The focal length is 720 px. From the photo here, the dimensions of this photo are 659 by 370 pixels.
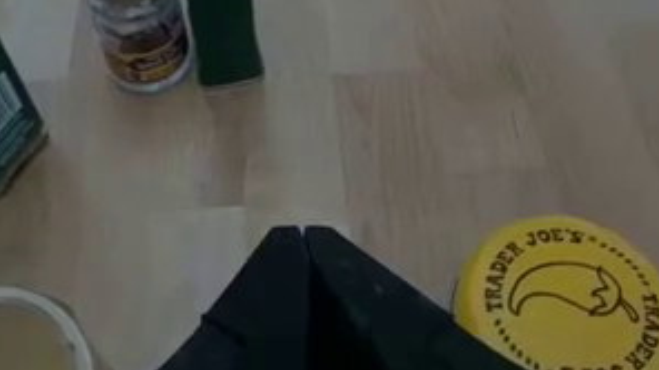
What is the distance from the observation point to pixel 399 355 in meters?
0.069

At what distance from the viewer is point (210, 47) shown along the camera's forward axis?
317 millimetres

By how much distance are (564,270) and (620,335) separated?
0.018 metres

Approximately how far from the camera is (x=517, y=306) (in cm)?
17.2

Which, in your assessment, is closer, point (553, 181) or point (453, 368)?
point (453, 368)

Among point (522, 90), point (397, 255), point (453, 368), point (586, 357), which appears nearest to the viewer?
point (453, 368)

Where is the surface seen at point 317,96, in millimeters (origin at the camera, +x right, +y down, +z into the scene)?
(-7, -41, 339)

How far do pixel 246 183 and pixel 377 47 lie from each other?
9.8cm

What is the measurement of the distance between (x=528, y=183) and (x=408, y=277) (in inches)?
2.67

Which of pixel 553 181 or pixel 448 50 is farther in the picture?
pixel 448 50

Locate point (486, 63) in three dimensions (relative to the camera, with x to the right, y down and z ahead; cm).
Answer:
(7.3, -5.8, 35.0)

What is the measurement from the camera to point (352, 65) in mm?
349

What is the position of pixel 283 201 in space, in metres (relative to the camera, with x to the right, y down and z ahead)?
(-0.020, 0.007, 0.309)

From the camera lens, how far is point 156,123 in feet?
1.080

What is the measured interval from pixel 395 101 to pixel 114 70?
0.433 ft

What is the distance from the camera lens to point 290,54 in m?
0.352

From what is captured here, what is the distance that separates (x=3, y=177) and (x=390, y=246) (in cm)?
16.8

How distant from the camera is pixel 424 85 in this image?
1.124ft

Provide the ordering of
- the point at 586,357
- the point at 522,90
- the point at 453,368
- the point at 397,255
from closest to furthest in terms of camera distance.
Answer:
the point at 453,368
the point at 586,357
the point at 397,255
the point at 522,90

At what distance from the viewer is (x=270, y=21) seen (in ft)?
1.192

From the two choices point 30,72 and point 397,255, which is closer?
point 397,255

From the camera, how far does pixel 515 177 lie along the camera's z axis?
318 millimetres
